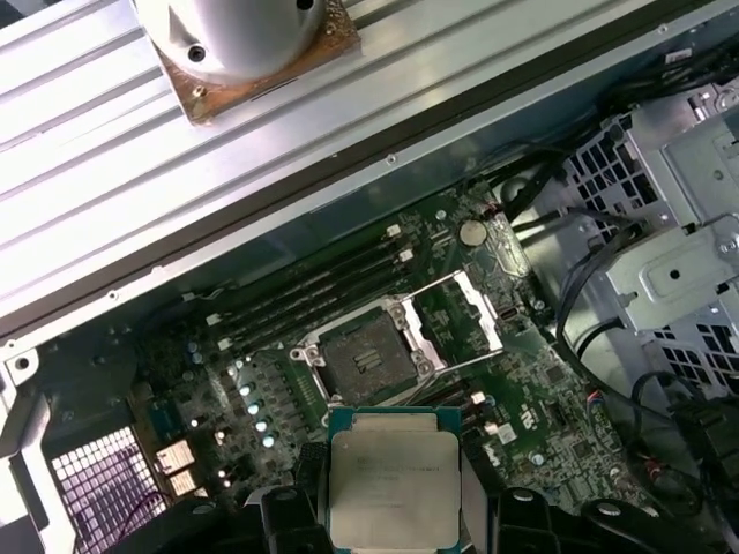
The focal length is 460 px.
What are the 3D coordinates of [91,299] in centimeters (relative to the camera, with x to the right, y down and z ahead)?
(-12.3, 0.8, 20.2)

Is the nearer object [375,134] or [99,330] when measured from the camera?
[375,134]

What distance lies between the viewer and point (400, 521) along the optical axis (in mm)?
148

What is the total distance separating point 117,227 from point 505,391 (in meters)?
0.337

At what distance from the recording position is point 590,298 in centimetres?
36.1

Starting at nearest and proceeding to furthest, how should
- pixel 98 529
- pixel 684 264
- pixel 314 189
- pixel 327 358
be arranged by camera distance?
pixel 314 189 < pixel 98 529 < pixel 684 264 < pixel 327 358

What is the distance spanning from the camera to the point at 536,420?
0.341 m

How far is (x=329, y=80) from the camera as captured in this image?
0.383m

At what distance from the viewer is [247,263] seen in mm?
302

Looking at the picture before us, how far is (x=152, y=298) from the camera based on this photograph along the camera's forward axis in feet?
0.885

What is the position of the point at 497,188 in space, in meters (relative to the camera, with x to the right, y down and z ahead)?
(0.106, -0.076, 0.372)

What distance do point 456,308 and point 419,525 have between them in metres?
0.214

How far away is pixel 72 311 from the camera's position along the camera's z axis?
0.663 feet

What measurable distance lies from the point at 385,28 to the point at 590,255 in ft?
0.832

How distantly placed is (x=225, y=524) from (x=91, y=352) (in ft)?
0.660

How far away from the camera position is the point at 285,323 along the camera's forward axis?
1.139 ft

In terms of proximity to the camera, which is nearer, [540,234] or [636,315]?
[636,315]

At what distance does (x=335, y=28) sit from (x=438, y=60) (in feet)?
0.292

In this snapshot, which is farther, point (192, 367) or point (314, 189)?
point (192, 367)

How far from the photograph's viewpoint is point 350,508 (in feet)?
0.488

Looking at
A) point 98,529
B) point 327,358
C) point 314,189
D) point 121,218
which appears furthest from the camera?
point 121,218

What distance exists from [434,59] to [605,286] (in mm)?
235

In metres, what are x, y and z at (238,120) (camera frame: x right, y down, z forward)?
(-0.108, -0.135, 0.382)
